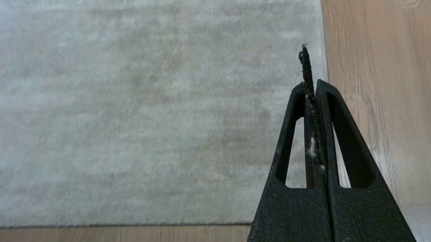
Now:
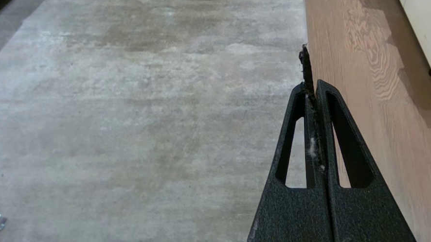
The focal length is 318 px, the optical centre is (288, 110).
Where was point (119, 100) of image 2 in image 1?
[82, 10]
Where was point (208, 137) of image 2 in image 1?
[192, 53]
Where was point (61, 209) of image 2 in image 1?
[14, 139]
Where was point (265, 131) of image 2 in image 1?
[263, 45]
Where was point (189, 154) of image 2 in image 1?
[169, 74]
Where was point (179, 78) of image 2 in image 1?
out of view
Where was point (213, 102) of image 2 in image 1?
[197, 11]
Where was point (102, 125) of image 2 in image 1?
[62, 40]
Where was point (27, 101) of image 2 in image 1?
out of view
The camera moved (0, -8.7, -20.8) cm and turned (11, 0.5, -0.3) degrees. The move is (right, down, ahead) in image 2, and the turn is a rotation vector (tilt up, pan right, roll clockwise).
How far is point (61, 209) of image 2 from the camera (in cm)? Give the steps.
Match in image 1: (14, 139)
Lens distortion: small
Corrected for the turn = (14, 139) rotated by (-11, -0.5, 0.3) degrees = (-1, 201)
Parallax in x = -1 - 61 = -62 px
Pixels from centre = -1 - 288 = -289 px
Depth = (focal length × move right - pixels from centre × move ahead) / parallax = (318 × 0 - (-289) × (-20.8)) / (-62) = (0 - 6011.2) / (-62) = -6011.2 / (-62) = 97.0 cm
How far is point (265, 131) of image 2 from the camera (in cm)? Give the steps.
Match in image 1: (263, 45)
Lens distortion: small
Corrected for the turn = (263, 45) rotated by (-11, -0.5, 0.3) degrees = (261, 107)
Parallax in y = 107 - 131 = -24 px
Pixels from centre = 107 - 110 = -3 px
Depth = (focal length × move down - pixels from centre × move ahead) / parallax = (318 × (-8.7) - (-3) × (-20.8)) / (-24) = (-2766.6 - 62.4) / (-24) = -2829 / (-24) = 117.9 cm
